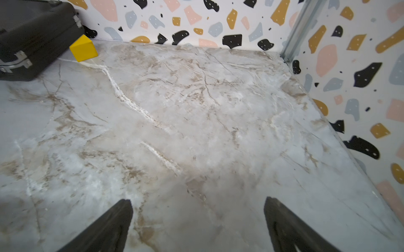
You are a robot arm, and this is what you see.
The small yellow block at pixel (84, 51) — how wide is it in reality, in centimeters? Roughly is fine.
4
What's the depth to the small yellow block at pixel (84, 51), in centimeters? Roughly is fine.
29
